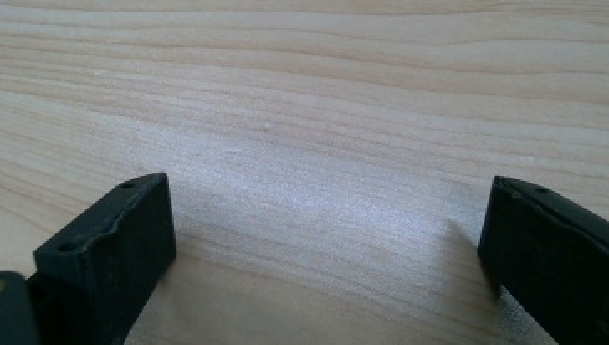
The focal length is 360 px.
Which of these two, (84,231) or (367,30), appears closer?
(84,231)

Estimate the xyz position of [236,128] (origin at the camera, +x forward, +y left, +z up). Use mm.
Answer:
(118, 22, 14)

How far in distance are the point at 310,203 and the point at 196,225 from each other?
0.110 ft

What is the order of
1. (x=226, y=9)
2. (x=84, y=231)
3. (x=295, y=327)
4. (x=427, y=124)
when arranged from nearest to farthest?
(x=84, y=231)
(x=295, y=327)
(x=427, y=124)
(x=226, y=9)

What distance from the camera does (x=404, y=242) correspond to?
0.336ft

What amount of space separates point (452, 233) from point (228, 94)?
0.275ft

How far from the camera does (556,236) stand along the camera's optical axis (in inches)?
2.74

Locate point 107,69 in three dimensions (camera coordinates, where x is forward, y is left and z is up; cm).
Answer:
(12.8, 7.0, 3.7)

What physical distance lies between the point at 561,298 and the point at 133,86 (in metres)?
0.134

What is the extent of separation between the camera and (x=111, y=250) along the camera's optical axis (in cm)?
6.3

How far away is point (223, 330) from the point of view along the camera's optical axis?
0.296 ft

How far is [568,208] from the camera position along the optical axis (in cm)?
7.4

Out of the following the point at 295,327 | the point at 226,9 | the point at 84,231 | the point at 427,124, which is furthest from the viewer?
the point at 226,9

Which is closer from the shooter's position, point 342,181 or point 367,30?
point 342,181

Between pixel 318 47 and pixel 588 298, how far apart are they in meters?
0.108

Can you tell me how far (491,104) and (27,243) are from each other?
0.491ft

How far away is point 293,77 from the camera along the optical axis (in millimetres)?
128

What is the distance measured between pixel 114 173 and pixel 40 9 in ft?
0.282

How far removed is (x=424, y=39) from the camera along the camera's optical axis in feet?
0.453

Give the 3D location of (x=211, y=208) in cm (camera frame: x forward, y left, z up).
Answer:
(10.5, 2.7, -1.1)

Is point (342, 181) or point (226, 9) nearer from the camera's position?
point (342, 181)

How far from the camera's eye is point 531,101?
4.95 inches

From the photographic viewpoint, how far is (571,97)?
12.7 centimetres
